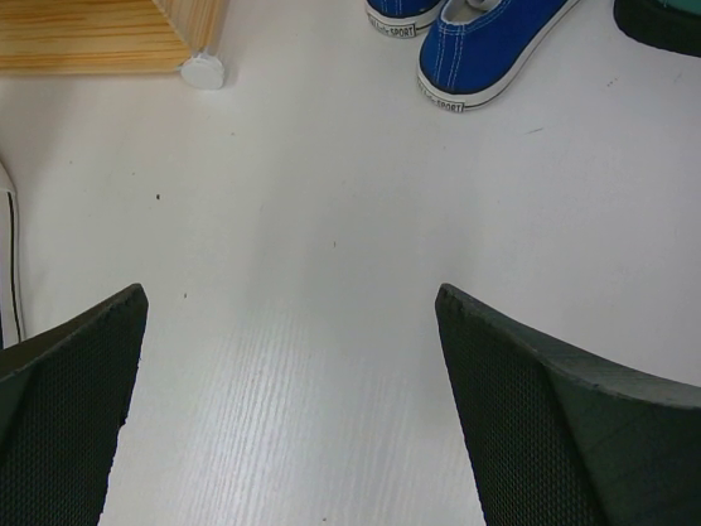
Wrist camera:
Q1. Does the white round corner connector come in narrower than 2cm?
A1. no

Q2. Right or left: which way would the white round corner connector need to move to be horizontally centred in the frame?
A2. right

